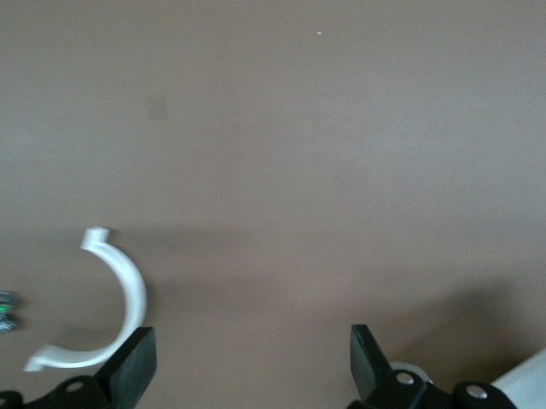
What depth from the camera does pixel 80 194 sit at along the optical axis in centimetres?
40.6

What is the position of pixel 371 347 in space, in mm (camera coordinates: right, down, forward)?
(36, 53, 125)

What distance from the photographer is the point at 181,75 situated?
15.58 inches

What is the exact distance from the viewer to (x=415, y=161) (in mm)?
413

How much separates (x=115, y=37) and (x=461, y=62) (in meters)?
0.420

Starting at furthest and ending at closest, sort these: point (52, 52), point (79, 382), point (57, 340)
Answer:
point (57, 340)
point (52, 52)
point (79, 382)

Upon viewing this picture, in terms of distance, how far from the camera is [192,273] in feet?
1.376

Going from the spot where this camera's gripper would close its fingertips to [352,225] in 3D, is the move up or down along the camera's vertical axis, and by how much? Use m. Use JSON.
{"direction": "up", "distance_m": 0.040}

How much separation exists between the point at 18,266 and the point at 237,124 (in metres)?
0.328

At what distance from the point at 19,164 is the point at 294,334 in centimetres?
40.4

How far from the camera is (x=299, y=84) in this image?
40.1 centimetres

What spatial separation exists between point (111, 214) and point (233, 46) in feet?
0.834

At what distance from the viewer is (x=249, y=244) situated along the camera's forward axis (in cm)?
41.8

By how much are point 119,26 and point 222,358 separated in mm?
430

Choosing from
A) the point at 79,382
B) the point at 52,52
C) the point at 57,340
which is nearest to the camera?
the point at 79,382

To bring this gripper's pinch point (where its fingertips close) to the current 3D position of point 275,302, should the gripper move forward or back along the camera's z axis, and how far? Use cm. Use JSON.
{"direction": "forward", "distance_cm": 26.1}

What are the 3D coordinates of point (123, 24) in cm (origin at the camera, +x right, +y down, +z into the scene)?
(-18.0, -21.8, 38.8)

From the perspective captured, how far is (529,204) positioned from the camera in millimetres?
422

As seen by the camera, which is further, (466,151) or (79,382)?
(466,151)

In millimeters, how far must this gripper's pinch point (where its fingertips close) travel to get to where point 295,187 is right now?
266

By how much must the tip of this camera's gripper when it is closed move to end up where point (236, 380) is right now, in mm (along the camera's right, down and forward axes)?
(-41, 166, 270)

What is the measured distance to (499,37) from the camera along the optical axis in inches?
15.79

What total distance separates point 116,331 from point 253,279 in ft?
0.625

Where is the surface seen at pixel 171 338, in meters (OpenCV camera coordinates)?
(-0.136, 0.170, 0.427)

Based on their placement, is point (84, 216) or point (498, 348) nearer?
point (84, 216)

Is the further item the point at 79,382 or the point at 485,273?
the point at 485,273

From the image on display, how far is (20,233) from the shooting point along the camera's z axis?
1.340 feet
